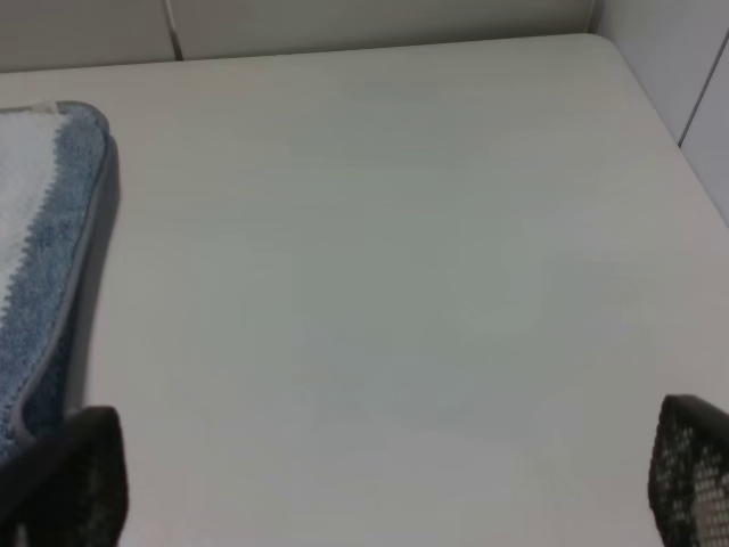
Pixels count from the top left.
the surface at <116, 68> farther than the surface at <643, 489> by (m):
0.253
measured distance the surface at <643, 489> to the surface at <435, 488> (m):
0.113
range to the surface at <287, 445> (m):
0.400
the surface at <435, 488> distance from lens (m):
0.385
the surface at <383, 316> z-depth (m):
0.459
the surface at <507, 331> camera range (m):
0.453
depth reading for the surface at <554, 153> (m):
0.567
